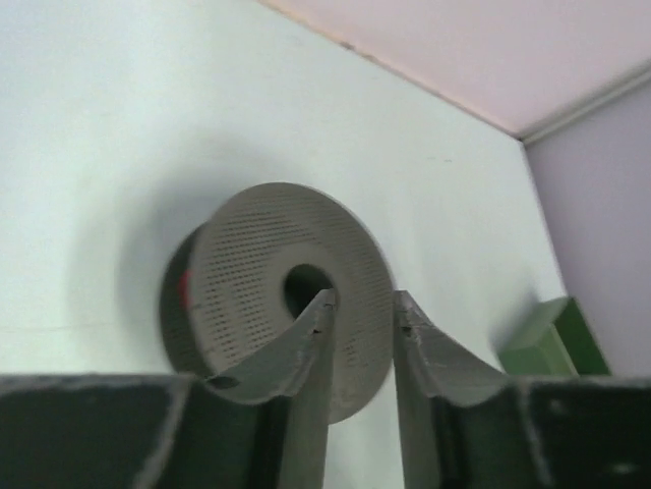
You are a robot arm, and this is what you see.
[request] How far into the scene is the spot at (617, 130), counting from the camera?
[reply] 811 mm
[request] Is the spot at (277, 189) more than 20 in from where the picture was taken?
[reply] nope
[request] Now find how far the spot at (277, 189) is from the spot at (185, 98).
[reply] 145 mm
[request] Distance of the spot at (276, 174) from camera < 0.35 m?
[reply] nope
